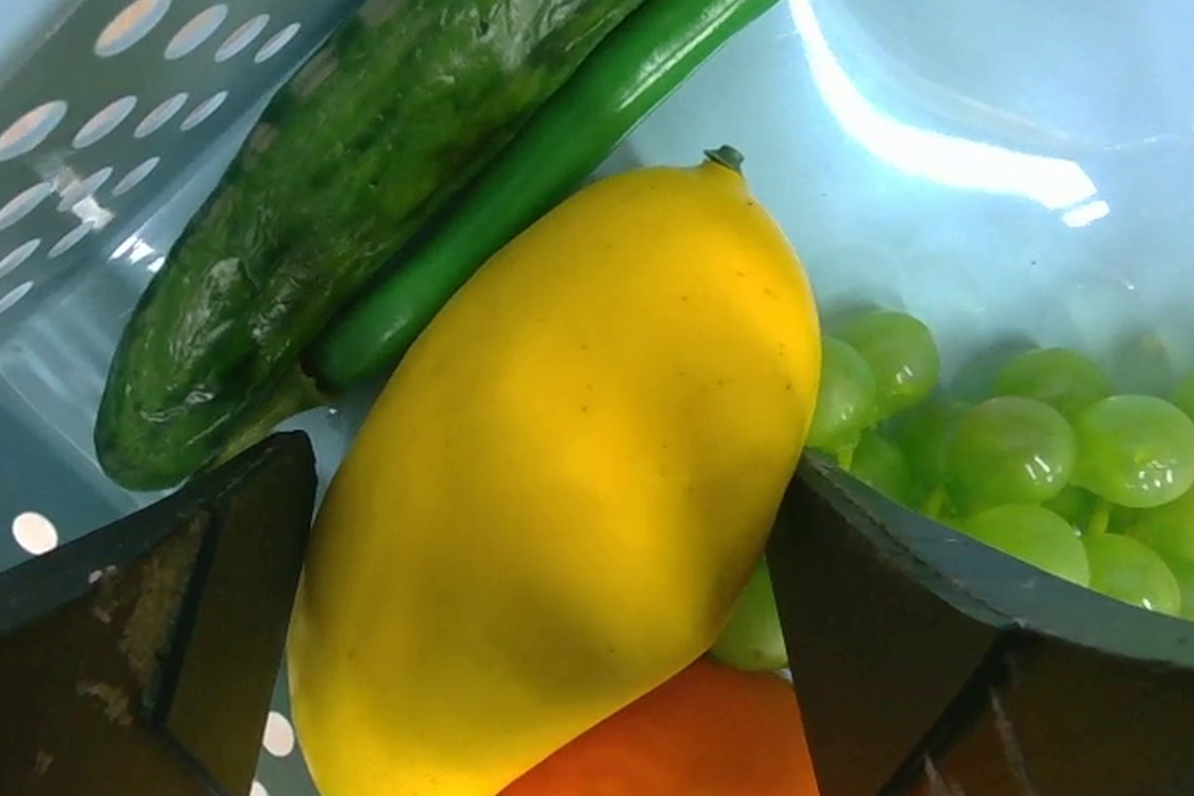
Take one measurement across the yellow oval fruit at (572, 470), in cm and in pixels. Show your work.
Real span: about 9.6 cm
Edges: (288, 670), (813, 302)
Span in the image = sqrt((813 - 288)^2 + (670 - 302)^2) = 641 px
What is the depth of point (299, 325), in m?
0.135
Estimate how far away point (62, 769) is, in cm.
7.2
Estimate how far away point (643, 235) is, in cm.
11.2
